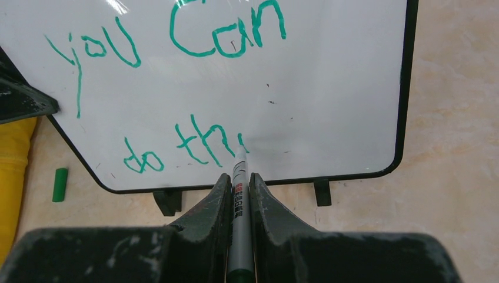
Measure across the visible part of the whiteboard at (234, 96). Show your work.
Real span ~ 28.5 cm
Edge pixels: (50, 96), (408, 96)
Span in the image = 408 - 50 = 358 px
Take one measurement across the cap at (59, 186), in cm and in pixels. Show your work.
Real span ~ 4.3 cm
Edge pixels: (58, 201), (62, 168)
Span in the image = sqrt((62 - 58)**2 + (201 - 168)**2) = 33 px
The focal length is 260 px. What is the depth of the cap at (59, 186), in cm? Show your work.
Distance from the camera = focal length * real span / span in the image = 260 * 4.3 / 33 = 33.9 cm
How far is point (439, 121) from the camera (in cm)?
24.8
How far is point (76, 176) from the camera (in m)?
0.329
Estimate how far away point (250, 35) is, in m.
0.164
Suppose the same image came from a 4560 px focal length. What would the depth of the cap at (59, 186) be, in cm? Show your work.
Distance from the camera = focal length * real span / span in the image = 4560 * 4.3 / 33 = 594.2 cm
